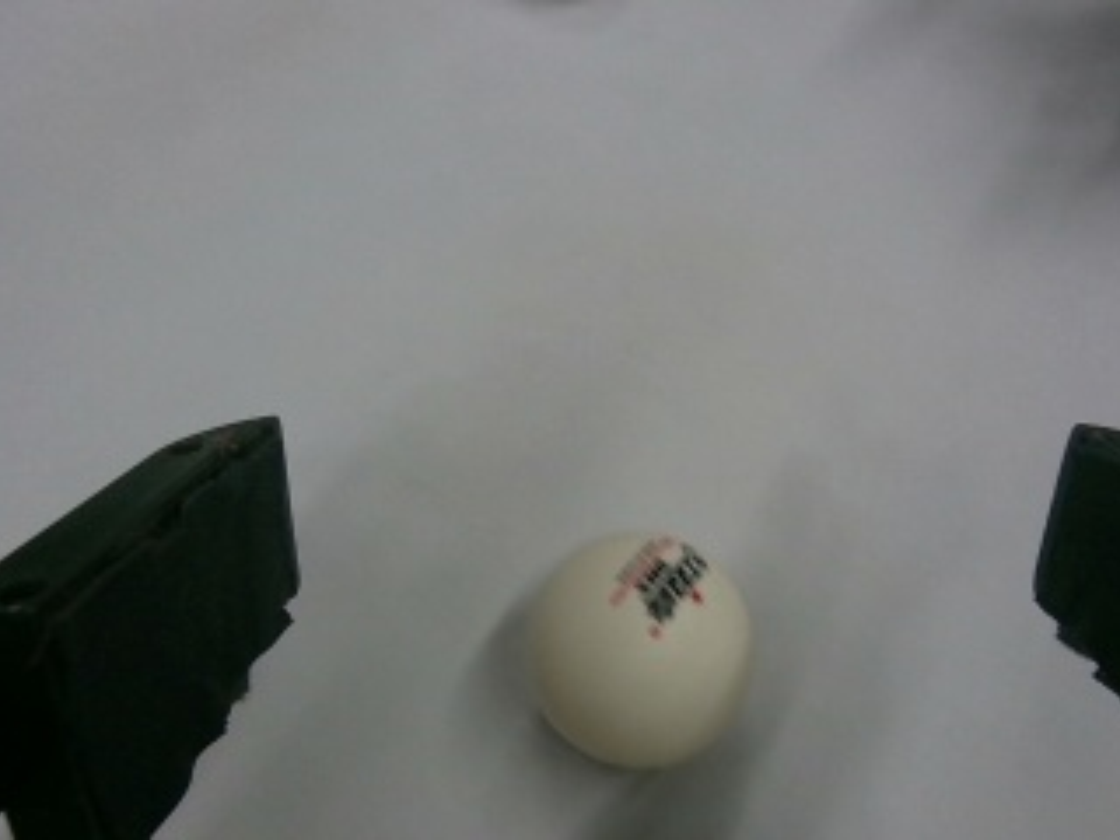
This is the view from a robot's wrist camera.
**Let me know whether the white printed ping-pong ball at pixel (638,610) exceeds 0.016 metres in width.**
yes

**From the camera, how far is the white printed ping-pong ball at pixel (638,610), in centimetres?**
~11.9 centimetres

